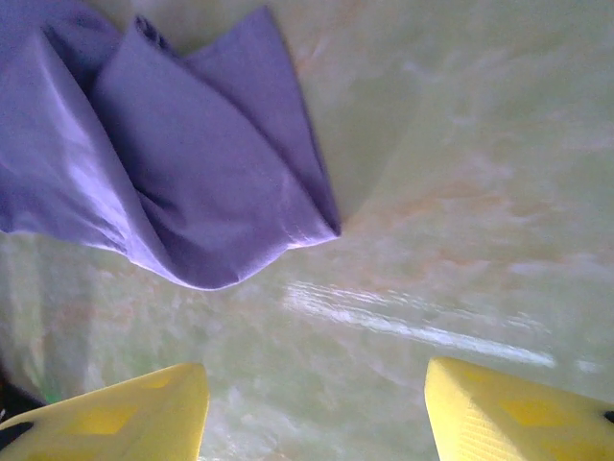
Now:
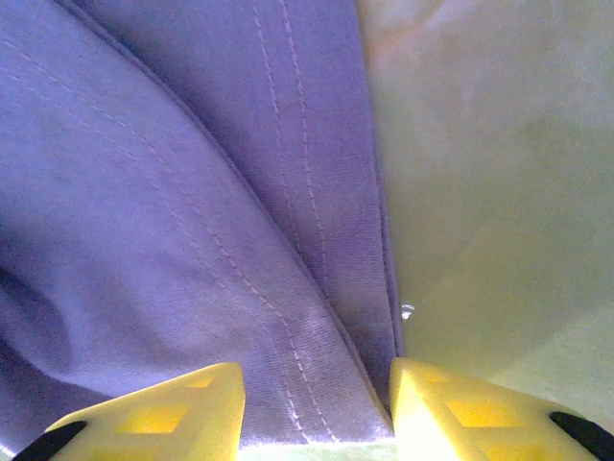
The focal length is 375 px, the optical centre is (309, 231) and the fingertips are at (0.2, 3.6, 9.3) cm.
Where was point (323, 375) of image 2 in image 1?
[295, 207]
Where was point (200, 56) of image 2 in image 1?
[235, 82]
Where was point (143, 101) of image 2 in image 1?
[215, 104]
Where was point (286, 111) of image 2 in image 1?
[267, 96]
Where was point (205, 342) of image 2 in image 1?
[245, 206]
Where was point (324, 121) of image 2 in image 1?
[282, 97]
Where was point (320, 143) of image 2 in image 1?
[282, 106]
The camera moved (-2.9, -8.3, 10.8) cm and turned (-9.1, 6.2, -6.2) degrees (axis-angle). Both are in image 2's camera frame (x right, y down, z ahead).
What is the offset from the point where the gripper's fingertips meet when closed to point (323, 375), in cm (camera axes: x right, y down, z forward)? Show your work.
Match in image 1: (295, 207)
Lens distortion: small
Corrected for the turn = (295, 207) rotated by (9.1, -6.2, 6.2) degrees = (259, 142)
Disparity in y = 142 - 375 = -233 px
Pixels from centre = 142 - 231 = -89 px
Depth = (focal length · move down - pixels from centre · move ahead) / disparity = (375 · (-8.3) - (-89) · 10.8) / (-233) = (-3112.5 - (-961.2)) / (-233) = -2151.3 / (-233) = 9.2 cm
Right of the camera = (x - centre x) · depth / focal length = (323 - 309) · 9.2 / 375 = 0.3 cm
Down from the camera = (y - centre y) · depth / focal length = (375 - 231) · 9.2 / 375 = 3.5 cm
From the fingertips = (right, down, depth) - fingertips = (0.3, 3.5, 9.2) - (0.2, 3.6, 9.3) = (0.1, -0.1, -0.1) cm
Between the fingers? yes
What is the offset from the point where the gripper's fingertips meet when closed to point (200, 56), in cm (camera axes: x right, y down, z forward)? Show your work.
Match in image 1: (235, 82)
Lens distortion: small
Corrected for the turn = (235, 82) rotated by (9.1, -6.2, 6.2) degrees = (206, -8)
Disparity in y = -8 - 56 = -64 px
Pixels from centre = -8 - 231 = -239 px
Depth = (focal length · move down - pixels from centre · move ahead) / disparity = (375 · (-8.3) - (-239) · 10.8) / (-64) = (-3112.5 - (-2581.2)) / (-64) = -531.3 / (-64) = 8.3 cm
Right of the camera = (x - centre x) · depth / focal length = (200 - 309) · 8.3 / 375 = -2.4 cm
Down from the camera = (y - centre y) · depth / focal length = (56 - 231) · 8.3 / 375 = -3.9 cm
From the fingertips = (right, down, depth) - fingertips = (-2.4, -3.9, 8.3) - (0.2, 3.6, 9.3) = (-2.6, -7.5, -1.0) cm
Between the fingers? no
